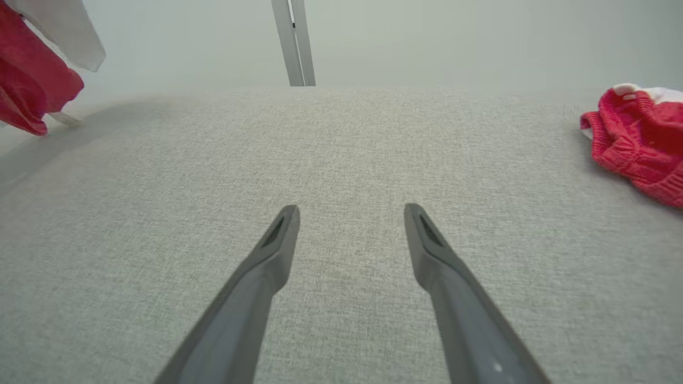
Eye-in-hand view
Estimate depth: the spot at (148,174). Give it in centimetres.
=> 23.9
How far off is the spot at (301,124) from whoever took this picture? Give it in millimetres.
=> 281
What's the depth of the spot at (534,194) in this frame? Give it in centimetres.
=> 18.6
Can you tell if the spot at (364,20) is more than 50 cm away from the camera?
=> yes
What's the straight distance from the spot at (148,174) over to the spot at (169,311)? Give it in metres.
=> 0.147
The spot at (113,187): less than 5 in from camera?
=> no
